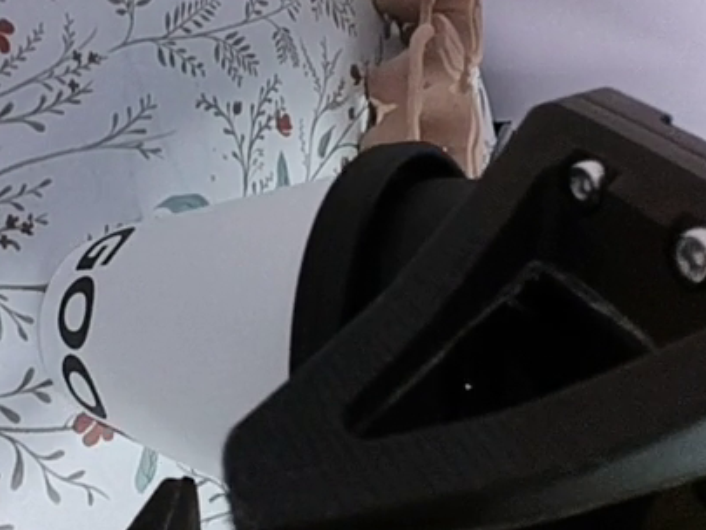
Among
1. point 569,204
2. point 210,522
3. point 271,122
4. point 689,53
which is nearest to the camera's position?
point 569,204

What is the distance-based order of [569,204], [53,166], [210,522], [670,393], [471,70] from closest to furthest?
1. [670,393]
2. [569,204]
3. [53,166]
4. [210,522]
5. [471,70]

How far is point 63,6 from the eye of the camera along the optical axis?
160mm

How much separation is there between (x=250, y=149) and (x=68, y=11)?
99mm

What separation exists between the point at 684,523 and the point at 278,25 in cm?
25.2

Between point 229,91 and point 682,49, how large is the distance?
1.627ft

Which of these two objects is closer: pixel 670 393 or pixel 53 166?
pixel 670 393

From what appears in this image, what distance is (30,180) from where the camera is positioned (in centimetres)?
15.3

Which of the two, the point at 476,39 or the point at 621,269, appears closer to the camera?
the point at 621,269

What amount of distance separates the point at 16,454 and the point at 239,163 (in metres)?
0.141

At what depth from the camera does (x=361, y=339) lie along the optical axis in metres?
0.071

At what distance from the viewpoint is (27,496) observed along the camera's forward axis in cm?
14.9

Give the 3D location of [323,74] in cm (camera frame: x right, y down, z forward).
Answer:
(-1.4, -9.8, 29.4)

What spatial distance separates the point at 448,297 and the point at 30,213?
0.134m

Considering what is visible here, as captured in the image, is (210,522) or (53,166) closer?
(53,166)

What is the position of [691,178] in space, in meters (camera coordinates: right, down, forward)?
(0.044, -0.010, 0.068)

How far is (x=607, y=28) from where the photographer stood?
52.4cm

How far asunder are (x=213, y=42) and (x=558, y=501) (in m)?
0.214

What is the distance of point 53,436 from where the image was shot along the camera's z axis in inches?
6.23

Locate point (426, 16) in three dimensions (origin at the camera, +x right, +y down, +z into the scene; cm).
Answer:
(4.4, -14.1, 31.8)

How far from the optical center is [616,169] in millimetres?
75

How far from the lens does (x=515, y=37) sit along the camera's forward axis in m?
0.563

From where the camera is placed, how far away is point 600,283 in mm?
77
